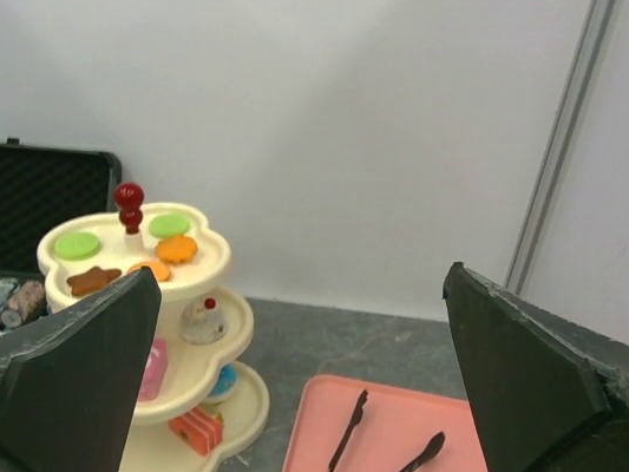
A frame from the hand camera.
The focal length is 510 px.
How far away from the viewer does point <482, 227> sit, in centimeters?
83.0 cm.
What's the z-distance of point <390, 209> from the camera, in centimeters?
83.1 cm.
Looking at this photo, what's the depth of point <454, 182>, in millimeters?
800 mm.
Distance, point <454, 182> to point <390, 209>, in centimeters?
11.0 cm.
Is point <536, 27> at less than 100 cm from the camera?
Yes.
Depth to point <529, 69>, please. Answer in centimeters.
71.4 cm.
